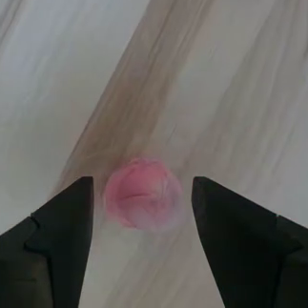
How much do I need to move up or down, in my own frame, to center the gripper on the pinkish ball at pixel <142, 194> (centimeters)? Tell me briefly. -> Roughly 0.9 centimeters down.
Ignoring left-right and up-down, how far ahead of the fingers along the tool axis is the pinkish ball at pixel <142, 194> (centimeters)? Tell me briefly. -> Approx. 1.5 centimeters.
